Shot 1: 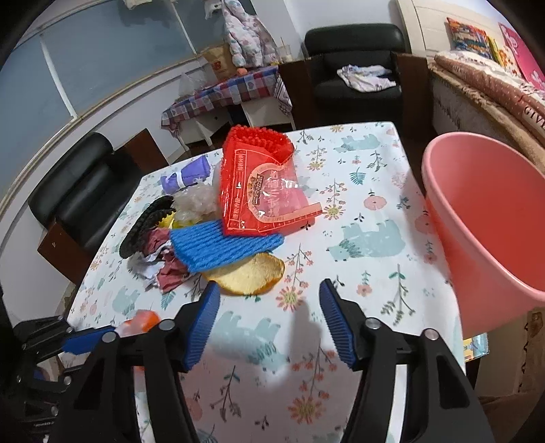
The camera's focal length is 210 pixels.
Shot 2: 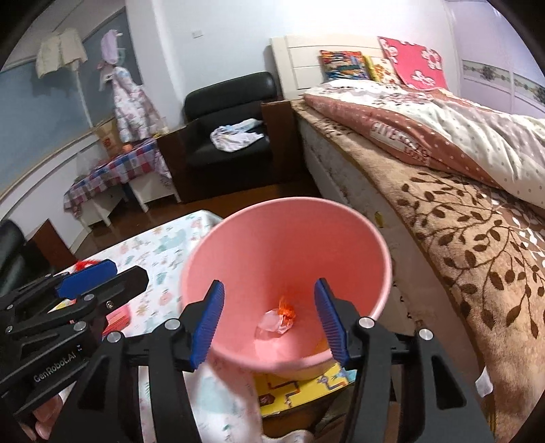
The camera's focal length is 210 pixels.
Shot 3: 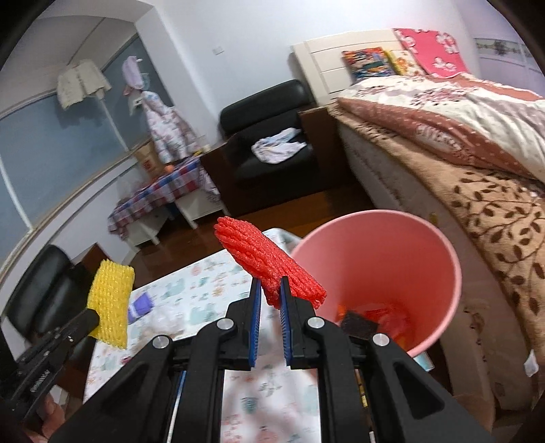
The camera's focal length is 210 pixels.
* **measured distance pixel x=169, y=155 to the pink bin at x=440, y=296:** 75 inches
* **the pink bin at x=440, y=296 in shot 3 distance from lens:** 7 inches
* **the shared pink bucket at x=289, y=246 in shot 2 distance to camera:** 13 inches
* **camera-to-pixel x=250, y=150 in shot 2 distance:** 47 inches
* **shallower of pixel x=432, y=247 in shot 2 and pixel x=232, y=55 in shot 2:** Pixel x=432, y=247 in shot 2
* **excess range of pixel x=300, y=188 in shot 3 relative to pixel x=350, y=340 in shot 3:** 51 inches
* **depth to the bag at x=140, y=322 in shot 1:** 5 inches
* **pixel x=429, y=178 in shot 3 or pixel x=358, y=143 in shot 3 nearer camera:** Pixel x=429, y=178 in shot 3
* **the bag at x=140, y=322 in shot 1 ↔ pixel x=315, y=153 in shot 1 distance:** 11 inches
